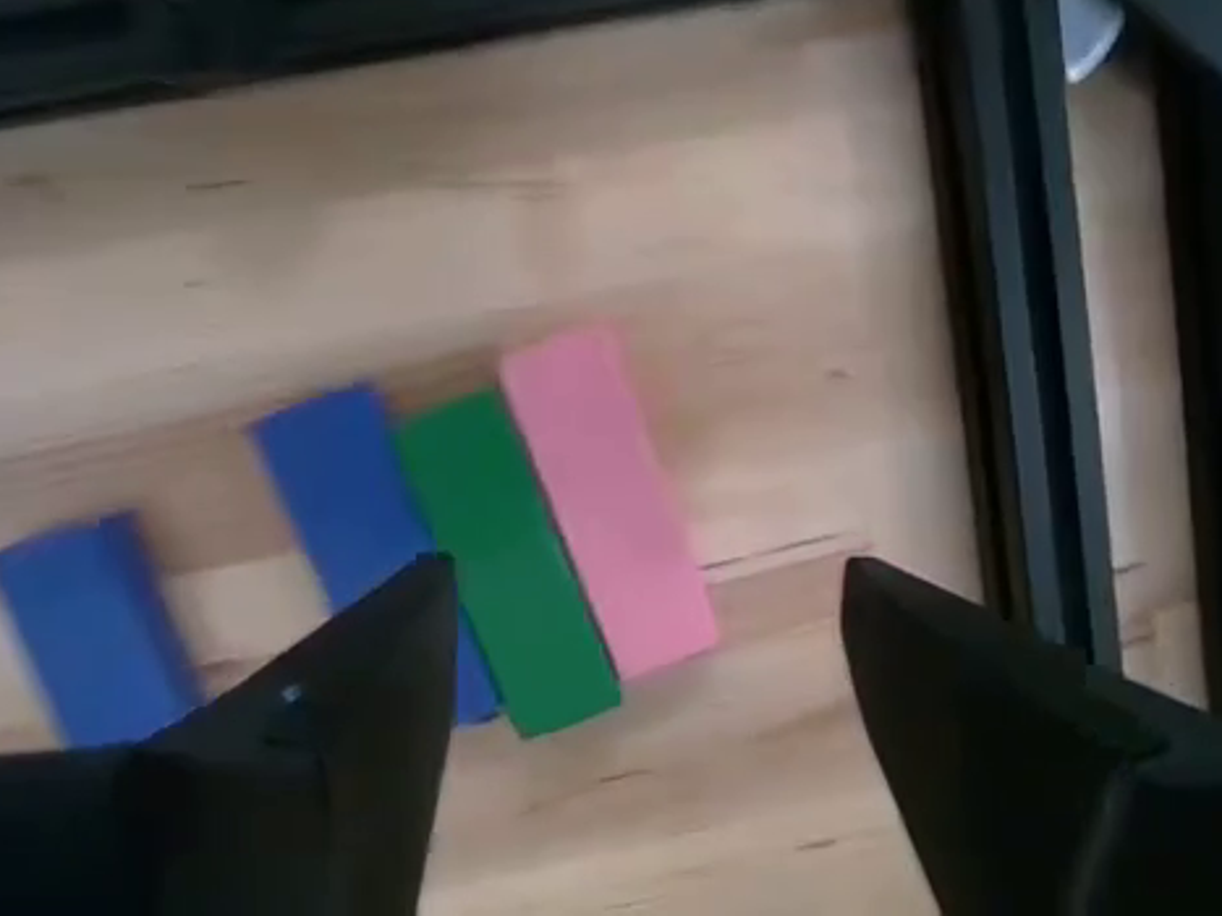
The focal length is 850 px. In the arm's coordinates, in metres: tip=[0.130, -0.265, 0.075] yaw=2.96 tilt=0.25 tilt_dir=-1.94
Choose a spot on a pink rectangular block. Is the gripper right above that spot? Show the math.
Pink rectangular block: pixel (569, 391)
Going straight down, the gripper lands at: (628, 486)
Error right in the picture ≈ -0.013 m
Error up in the picture ≈ 0.021 m
Picture right, in the arm's axes = (cos(yaw), sin(yaw)) = (cos(2.96), sin(2.96)) = (-0.984, 0.181)
Picture up, in the arm's axes = (-sin(yaw), cos(yaw)) = (-0.181, -0.984)
Move = error right · picture right + error up · picture up = -0.013 · (-0.984, 0.181) + 0.021 · (-0.181, -0.984) = (0.009, -0.023) m
Goal = tip + move = (0.130, -0.265) + (0.009, -0.023) = (0.139, -0.288) m
Distance to move = √(0.009² + (-0.023)²) = 0.025 m
Lined up (within 0.02 m)? 0.025 ≥ 0.02, so no
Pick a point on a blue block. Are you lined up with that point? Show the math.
Blue block: pixel (74, 577)
Going straight down, the gripper lands at: (628, 486)
Error right in the picture ≈ -0.116 m
Error up in the picture ≈ -0.017 m
Picture right, in the arm's axes = (cos(yaw), sin(yaw)) = (cos(2.96), sin(2.96)) = (-0.984, 0.181)
Picture up, in the arm's axes = (-sin(yaw), cos(yaw)) = (-0.181, -0.984)
Move = error right · picture right + error up · picture up = -0.116 · (-0.984, 0.181) + (-0.017) · (-0.181, -0.984) = (0.117, -0.004) m
Goal = tip + move = (0.130, -0.265) + (0.117, -0.004) = (0.247, -0.269) m
Distance to move = √(0.117² + (-0.004)²) = 0.117 m
Lined up (within 0.02 m)? 0.117 ≥ 0.02, so no
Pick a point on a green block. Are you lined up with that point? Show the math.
Green block: pixel (459, 443)
Going straight down, the gripper lands at: (628, 486)
Error right in the picture ≈ -0.037 m
Error up in the picture ≈ 0.011 m
Picture right, in the arm's axes = (cos(yaw), sin(yaw)) = (cos(2.96), sin(2.96)) = (-0.984, 0.181)
Picture up, in the arm's axes = (-sin(yaw), cos(yaw)) = (-0.181, -0.984)
Move = error right · picture right + error up · picture up = -0.037 · (-0.984, 0.181) + 0.011 · (-0.181, -0.984) = (0.034, -0.018) m
Goal = tip + move = (0.130, -0.265) + (0.034, -0.018) = (0.164, -0.283) m
Distance to move = √(0.034² + (-0.018)²) = 0.038 m
Lined up (within 0.02 m)? 0.038 ≥ 0.02, so no
